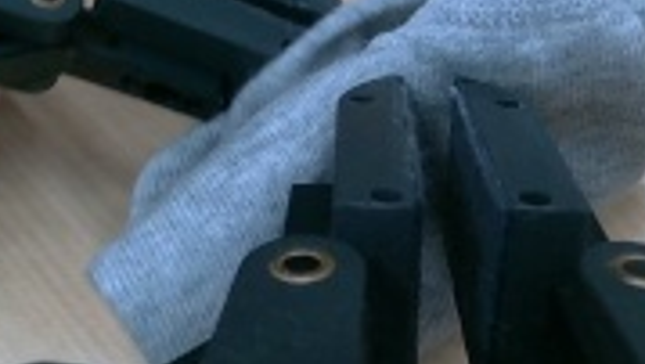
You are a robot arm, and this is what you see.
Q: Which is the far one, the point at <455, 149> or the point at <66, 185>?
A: The point at <66, 185>.
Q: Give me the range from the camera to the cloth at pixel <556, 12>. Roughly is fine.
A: 8 centimetres.
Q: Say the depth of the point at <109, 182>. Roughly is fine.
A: 16 centimetres.
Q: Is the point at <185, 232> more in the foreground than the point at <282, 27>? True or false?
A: True.
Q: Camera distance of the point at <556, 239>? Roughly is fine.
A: 7 centimetres.
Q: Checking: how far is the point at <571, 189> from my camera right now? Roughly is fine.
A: 7 centimetres.
